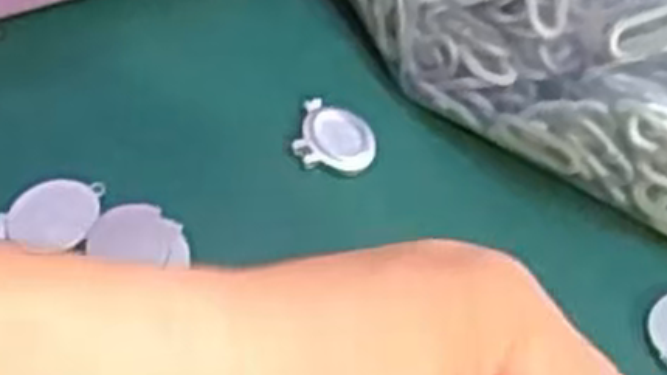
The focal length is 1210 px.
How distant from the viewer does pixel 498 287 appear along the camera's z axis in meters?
0.22

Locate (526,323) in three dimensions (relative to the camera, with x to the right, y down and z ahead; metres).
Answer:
(0.035, 0.024, 0.219)

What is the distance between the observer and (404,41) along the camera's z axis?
367 millimetres

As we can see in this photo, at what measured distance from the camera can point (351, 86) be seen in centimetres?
36.8

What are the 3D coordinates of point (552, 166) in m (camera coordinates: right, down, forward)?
(0.061, -0.006, 0.338)

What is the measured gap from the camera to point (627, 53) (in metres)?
0.33

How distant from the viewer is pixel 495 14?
1.179 ft

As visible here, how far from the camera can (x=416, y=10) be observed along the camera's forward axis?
36.3 centimetres

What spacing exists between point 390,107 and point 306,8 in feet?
0.15

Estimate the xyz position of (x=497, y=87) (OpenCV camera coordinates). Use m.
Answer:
(0.046, -0.028, 0.340)

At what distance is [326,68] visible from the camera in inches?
14.61

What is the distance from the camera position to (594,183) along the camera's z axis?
34.1 cm

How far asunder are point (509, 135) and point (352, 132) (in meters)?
0.04

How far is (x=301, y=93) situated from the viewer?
363 mm
